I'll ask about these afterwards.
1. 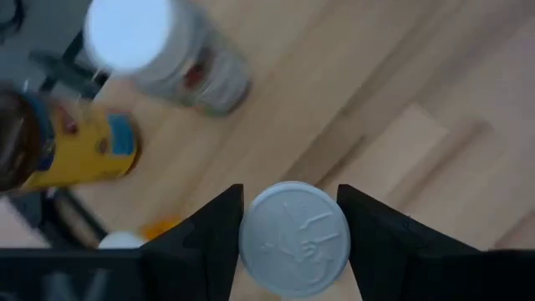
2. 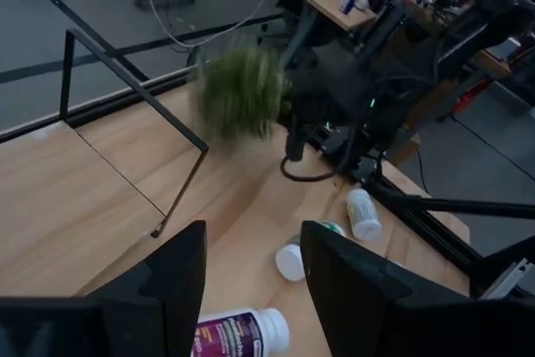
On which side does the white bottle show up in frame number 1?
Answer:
left
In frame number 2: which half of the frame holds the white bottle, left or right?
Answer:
right
